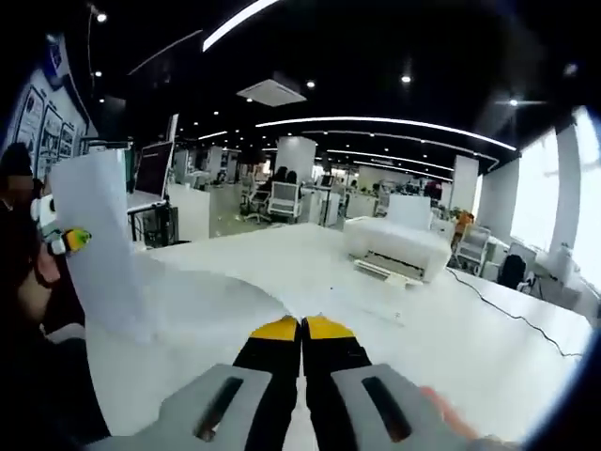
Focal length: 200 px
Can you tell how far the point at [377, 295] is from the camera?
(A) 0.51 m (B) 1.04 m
(A) 0.51 m
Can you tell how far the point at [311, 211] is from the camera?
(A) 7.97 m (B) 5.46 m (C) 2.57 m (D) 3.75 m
(D) 3.75 m
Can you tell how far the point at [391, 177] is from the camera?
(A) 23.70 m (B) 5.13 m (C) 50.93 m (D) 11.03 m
(B) 5.13 m
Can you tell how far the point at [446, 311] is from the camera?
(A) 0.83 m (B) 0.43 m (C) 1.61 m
(B) 0.43 m
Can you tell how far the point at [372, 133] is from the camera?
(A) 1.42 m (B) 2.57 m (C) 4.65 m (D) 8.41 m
(C) 4.65 m
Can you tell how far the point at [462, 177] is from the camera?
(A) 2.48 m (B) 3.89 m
(B) 3.89 m
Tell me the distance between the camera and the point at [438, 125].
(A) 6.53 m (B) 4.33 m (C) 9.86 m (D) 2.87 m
(D) 2.87 m
